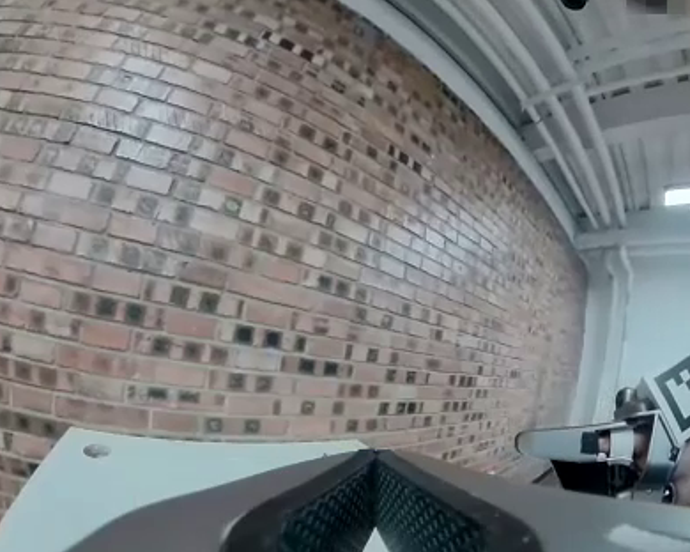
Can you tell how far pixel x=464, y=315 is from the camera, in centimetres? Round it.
110 cm
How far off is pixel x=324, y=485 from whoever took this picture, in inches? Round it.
3 in
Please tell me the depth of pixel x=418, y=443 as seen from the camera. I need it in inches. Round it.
36 in
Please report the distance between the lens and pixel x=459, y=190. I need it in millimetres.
1139 mm
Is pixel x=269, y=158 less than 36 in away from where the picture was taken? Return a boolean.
true
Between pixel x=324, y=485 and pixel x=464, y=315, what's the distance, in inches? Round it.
46 in
